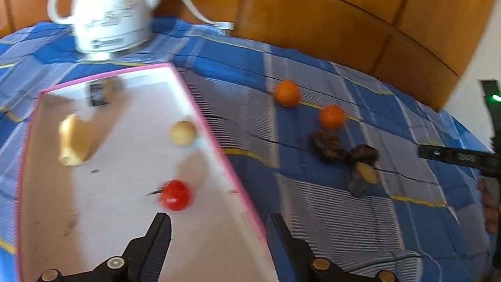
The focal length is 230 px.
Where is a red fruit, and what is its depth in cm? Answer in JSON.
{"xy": [176, 194], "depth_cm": 17.7}
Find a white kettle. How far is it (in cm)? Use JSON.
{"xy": [109, 7], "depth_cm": 28.2}
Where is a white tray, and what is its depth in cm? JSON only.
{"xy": [107, 221], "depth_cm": 17.4}
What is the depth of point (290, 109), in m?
0.33
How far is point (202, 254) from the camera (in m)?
0.17
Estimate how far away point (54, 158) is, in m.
0.20
